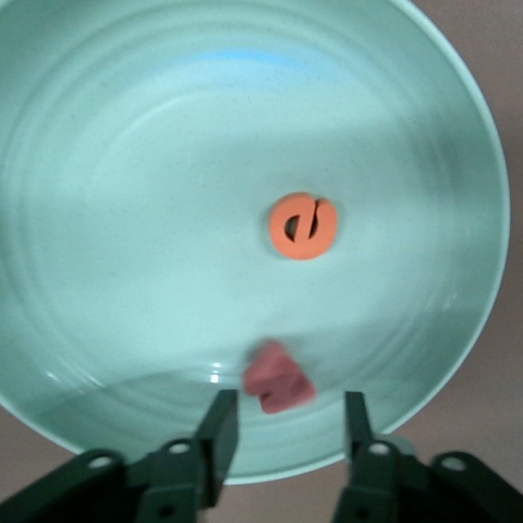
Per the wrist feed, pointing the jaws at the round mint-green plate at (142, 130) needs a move up.
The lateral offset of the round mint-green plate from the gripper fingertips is 5 centimeters left.
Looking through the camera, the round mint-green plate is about 15 centimeters away.
